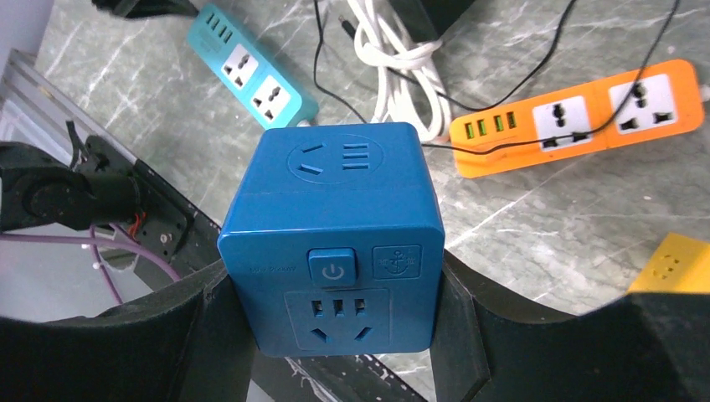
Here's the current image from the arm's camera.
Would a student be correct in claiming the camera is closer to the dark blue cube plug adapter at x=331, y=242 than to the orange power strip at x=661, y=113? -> yes
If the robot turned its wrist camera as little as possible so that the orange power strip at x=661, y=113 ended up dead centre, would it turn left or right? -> right
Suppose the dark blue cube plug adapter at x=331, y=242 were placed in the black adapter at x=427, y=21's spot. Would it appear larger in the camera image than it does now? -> no
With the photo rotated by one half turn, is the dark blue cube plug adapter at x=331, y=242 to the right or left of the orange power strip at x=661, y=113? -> right
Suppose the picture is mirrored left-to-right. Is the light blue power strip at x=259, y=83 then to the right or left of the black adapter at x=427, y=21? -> right
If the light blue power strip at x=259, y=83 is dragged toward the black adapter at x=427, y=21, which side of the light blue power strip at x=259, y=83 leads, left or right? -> right
